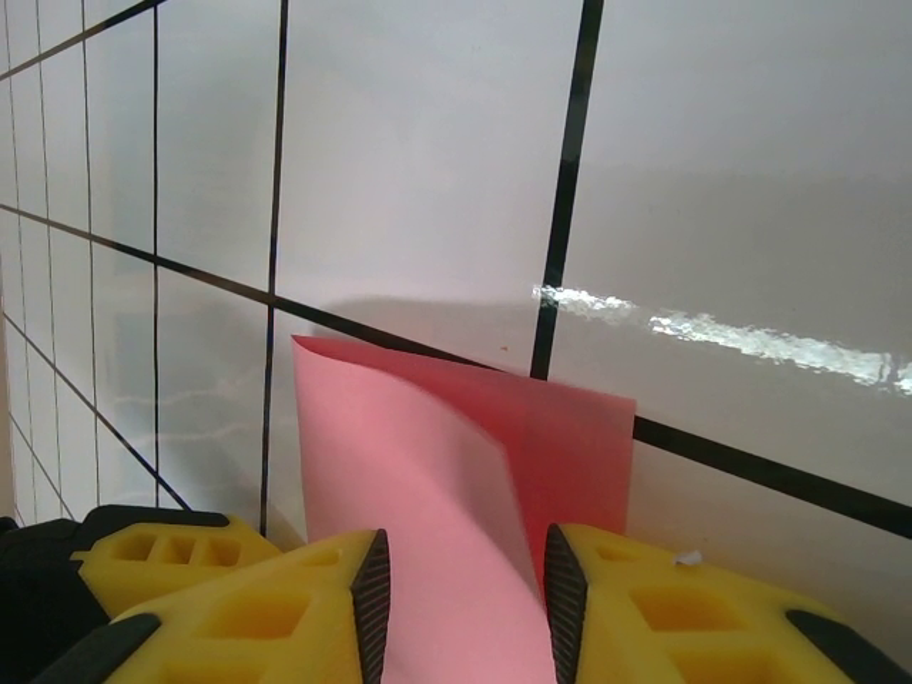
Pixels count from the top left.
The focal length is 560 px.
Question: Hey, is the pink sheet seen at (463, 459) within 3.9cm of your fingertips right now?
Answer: Yep

